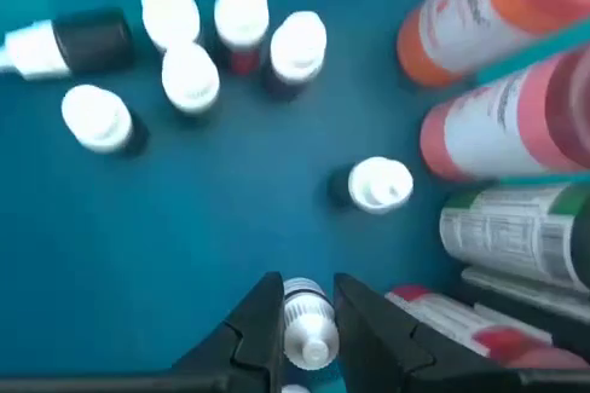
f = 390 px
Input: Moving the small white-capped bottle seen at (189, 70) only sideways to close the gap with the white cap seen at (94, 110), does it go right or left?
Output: left
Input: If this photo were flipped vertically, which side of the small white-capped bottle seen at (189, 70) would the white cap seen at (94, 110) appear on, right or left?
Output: left
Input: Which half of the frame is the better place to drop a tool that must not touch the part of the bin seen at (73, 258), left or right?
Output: right
